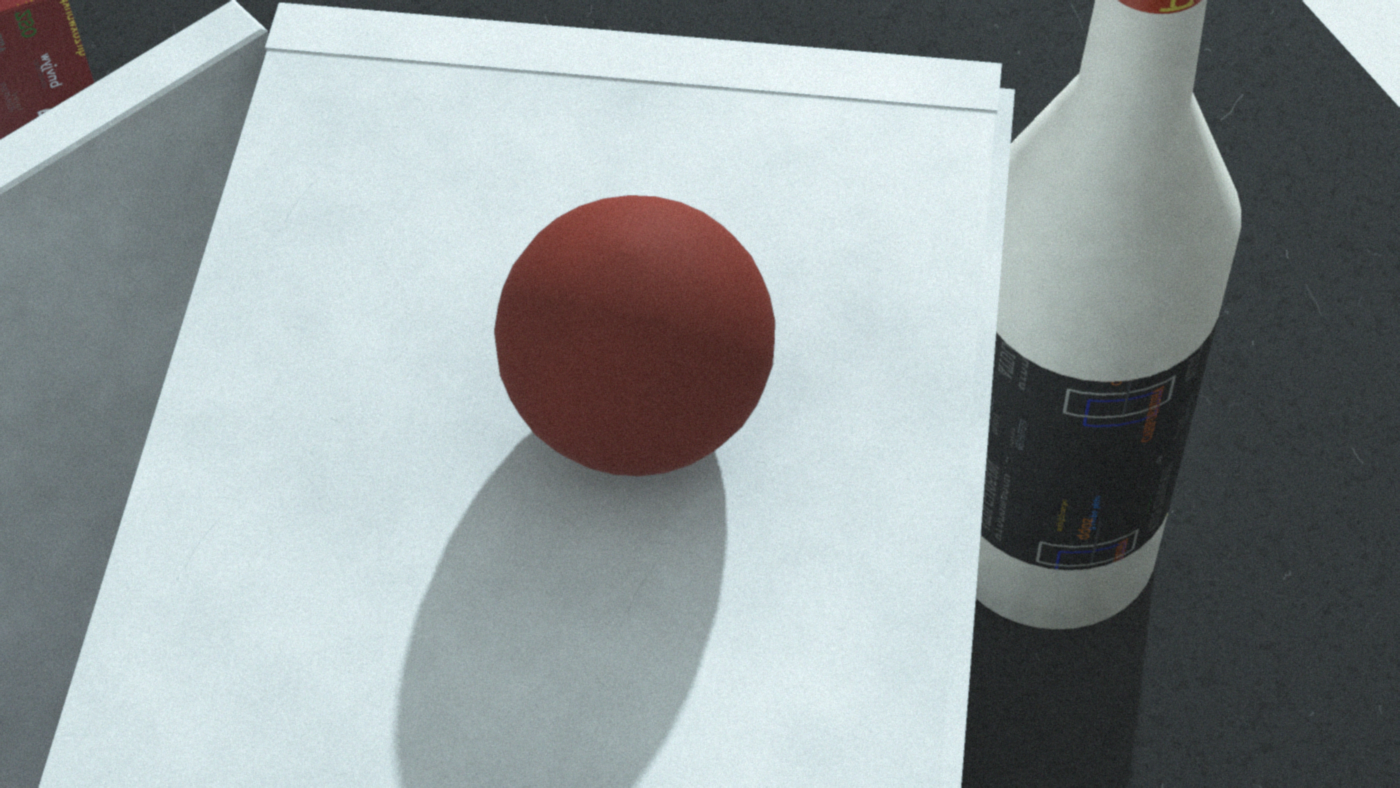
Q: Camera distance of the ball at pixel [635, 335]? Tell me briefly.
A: Roughly 18.6 inches.
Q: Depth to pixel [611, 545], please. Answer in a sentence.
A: Pixel [611, 545] sits about 20.0 inches away.
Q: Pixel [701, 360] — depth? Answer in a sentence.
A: I'd say 18.8 inches.
